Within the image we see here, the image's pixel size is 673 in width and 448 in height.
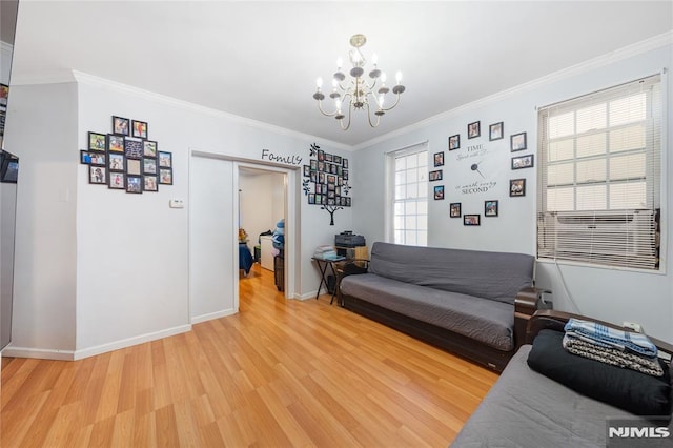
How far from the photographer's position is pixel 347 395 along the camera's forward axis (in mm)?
1800

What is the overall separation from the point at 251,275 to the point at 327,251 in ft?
7.88

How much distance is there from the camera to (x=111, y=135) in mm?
2428

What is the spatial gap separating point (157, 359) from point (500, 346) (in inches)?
117

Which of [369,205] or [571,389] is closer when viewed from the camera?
[571,389]

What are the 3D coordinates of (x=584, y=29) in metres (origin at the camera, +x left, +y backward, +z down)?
(-1.79, -1.80, -1.40)

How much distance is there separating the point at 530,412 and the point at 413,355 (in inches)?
51.6

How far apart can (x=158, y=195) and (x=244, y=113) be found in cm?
139

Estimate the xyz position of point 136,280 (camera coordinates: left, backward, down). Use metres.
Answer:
(2.05, -2.55, 0.58)

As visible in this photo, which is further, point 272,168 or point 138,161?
point 272,168

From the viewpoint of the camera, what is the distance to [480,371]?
2.08 metres

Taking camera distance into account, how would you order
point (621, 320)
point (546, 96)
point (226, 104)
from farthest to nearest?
point (226, 104)
point (546, 96)
point (621, 320)

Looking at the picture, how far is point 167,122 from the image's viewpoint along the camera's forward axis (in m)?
2.74

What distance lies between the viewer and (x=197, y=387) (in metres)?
1.89

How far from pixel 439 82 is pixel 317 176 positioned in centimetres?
212

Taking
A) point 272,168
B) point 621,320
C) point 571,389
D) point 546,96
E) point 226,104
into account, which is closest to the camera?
point 571,389

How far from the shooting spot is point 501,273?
253 cm

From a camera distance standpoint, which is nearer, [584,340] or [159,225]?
[584,340]

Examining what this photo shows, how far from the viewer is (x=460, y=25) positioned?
5.72 feet

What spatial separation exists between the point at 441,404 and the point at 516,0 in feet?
8.78

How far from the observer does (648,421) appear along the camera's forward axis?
40.7 inches

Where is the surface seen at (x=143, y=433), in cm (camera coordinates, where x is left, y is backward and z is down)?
(116, -149, 126)

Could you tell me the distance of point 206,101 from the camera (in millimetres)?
2818
